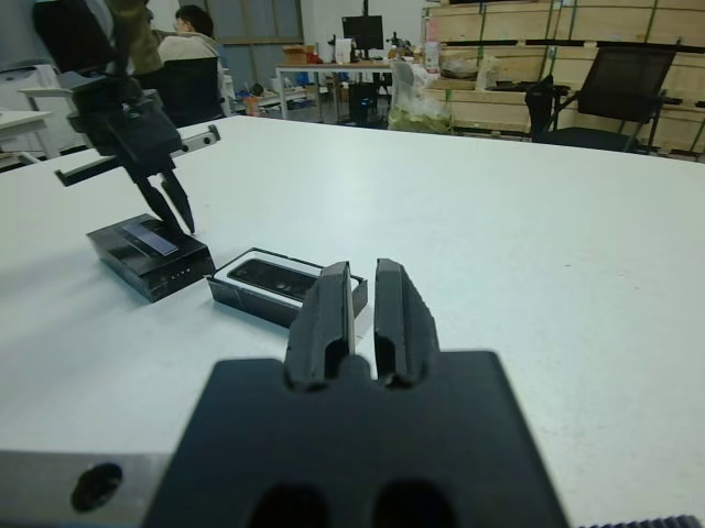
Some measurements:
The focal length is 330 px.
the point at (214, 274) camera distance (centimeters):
23.5
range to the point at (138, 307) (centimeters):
24.1
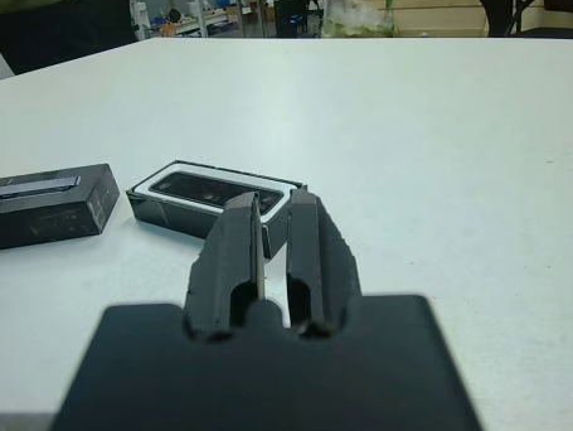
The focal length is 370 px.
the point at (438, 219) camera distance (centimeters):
21.7
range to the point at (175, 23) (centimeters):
377.5
